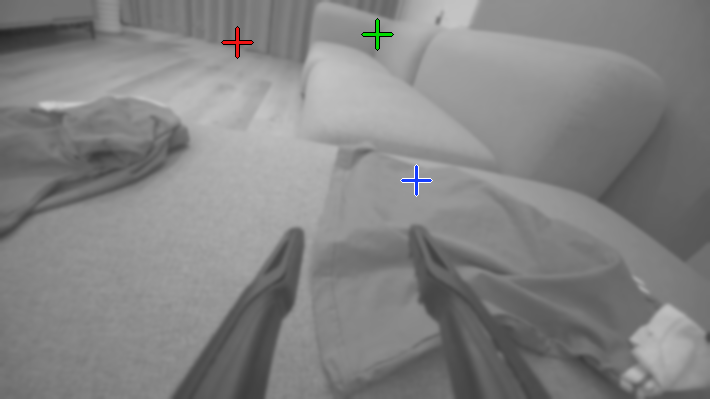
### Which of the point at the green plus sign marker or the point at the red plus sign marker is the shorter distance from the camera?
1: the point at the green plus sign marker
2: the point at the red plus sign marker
1

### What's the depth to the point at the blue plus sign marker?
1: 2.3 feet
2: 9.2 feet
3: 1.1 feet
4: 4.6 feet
3

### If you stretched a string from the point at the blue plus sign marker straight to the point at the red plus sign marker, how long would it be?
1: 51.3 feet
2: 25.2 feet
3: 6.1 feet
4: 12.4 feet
4

